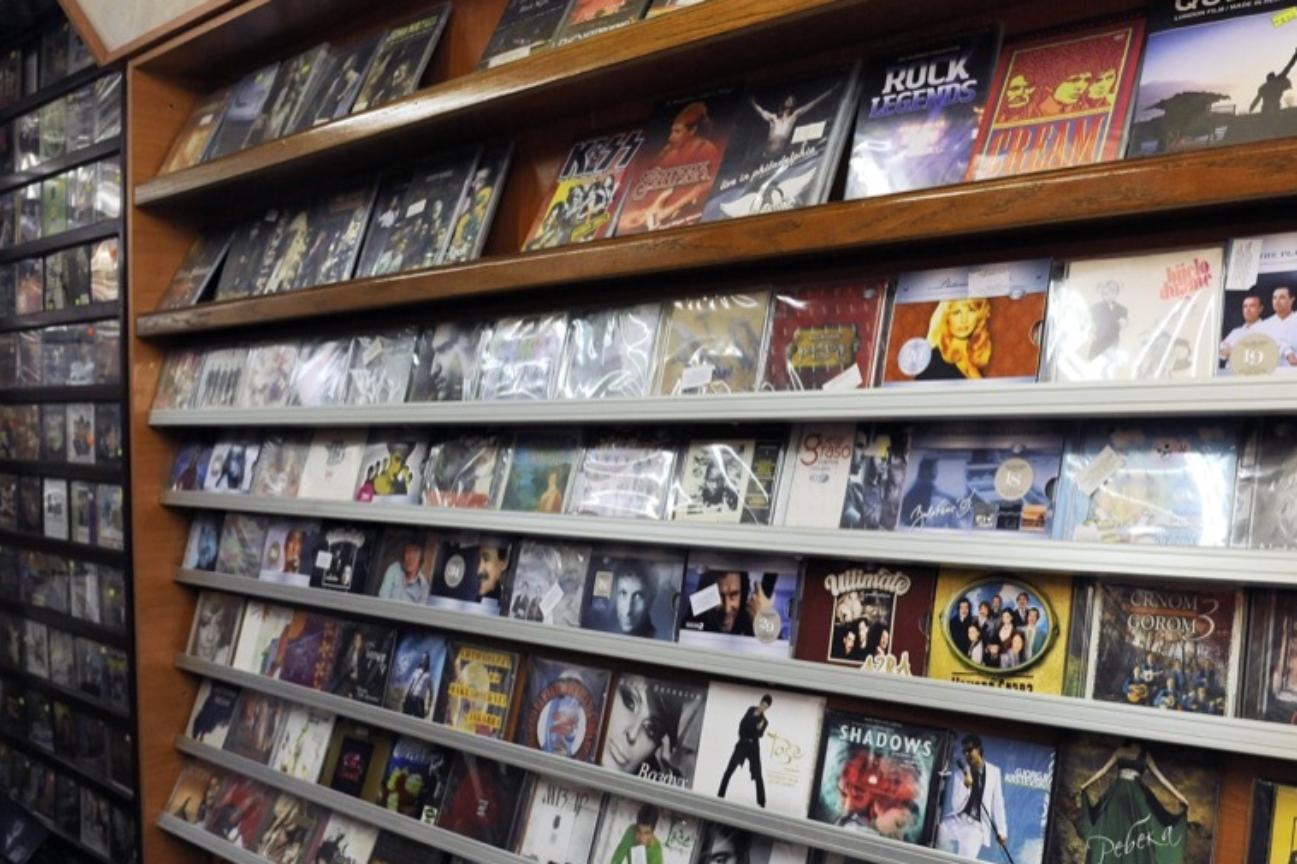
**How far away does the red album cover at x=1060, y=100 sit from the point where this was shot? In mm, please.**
Around 1049 mm.

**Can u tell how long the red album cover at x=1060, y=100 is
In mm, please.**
186 mm.

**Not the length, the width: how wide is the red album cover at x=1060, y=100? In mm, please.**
Maybe 124 mm.

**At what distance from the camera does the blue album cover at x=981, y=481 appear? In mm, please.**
Maybe 1065 mm.

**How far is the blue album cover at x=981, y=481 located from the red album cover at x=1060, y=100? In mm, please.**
approx 312 mm

